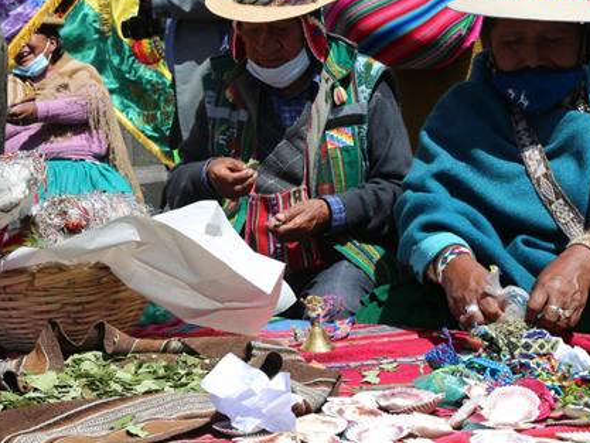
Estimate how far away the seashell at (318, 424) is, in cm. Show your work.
Endpoints: (295, 423), (347, 425)
Physical size ≈ 8.7 cm
Apparent size = √((347 - 295)² + (425 - 423)²) = 52 px
Focal length ≈ 1410 px
Depth = focal length × physical size / apparent size = 1410 × 8.7 / 52 = 235.9 cm
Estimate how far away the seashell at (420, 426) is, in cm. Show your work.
Endpoints: (386, 421), (448, 422)
Physical size ≈ 10.6 cm
Apparent size = √((448 - 386)² + (422 - 421)²) = 62 px
Depth = focal length × physical size / apparent size = 1410 × 10.6 / 62 = 241.1 cm
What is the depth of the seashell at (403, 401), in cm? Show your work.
Endpoints: (354, 400), (442, 398)
Physical size ≈ 15.6 cm
Apparent size = √((442 - 354)² + (400 - 398)²) = 88 px
Depth = focal length × physical size / apparent size = 1410 × 15.6 / 88 = 250.0 cm
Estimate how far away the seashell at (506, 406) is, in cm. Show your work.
Endpoints: (479, 405), (540, 405)
Physical size ≈ 10.7 cm
Apparent size = 540 - 479 = 61 px
Depth = focal length × physical size / apparent size = 1410 × 10.7 / 61 = 247.3 cm
